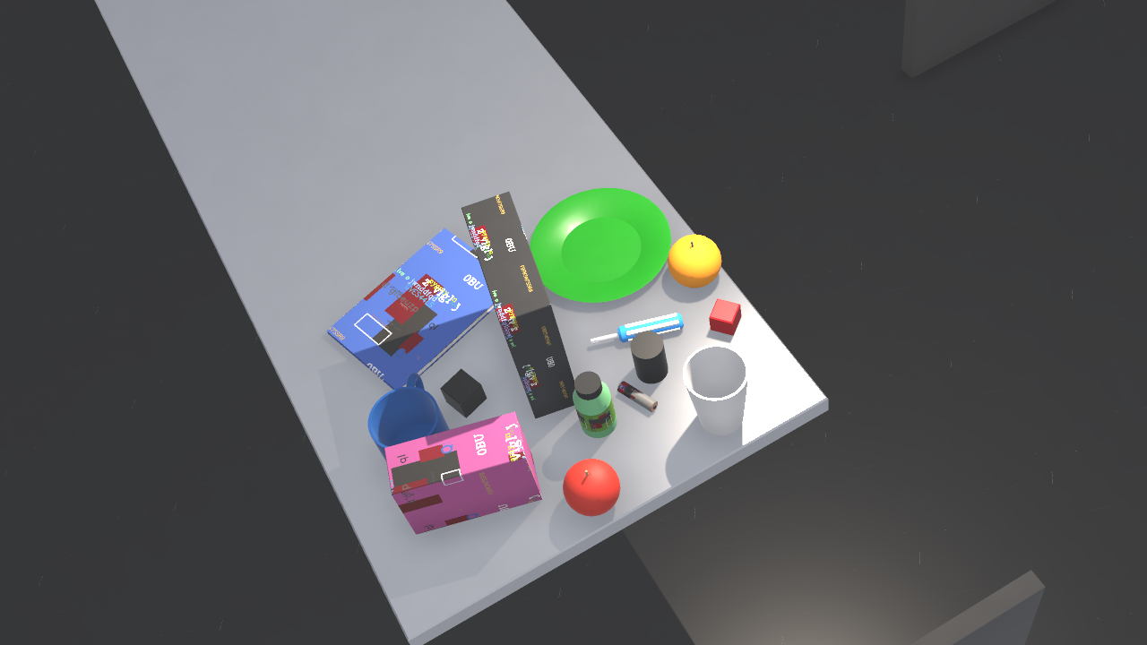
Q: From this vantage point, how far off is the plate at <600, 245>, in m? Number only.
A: 1.66
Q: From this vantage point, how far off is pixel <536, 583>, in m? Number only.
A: 2.39
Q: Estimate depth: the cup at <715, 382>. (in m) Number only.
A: 1.49
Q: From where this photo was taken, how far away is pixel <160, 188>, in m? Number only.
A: 3.11
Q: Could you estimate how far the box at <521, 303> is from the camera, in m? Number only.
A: 1.38
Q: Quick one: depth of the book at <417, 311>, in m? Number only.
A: 1.65
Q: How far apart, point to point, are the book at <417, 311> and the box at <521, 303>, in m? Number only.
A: 0.30
